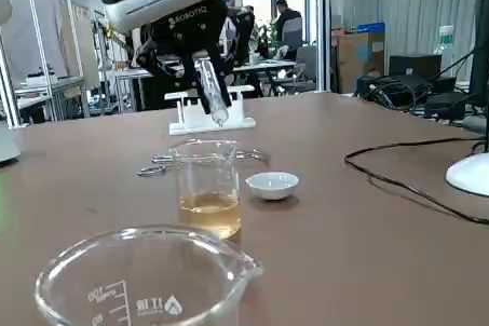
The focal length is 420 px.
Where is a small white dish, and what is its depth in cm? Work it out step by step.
Location: (272, 185)
Edge pixels: (248, 186), (296, 186)
Span in pixels = 296 - 248 = 48 px
Physical span ≈ 6.0 cm
Depth = focal length × physical span / span in pixels = 420 × 6.0 / 48 = 52.5 cm
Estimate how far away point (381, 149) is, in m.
0.736
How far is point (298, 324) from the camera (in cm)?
31.2
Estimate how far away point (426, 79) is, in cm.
120.0
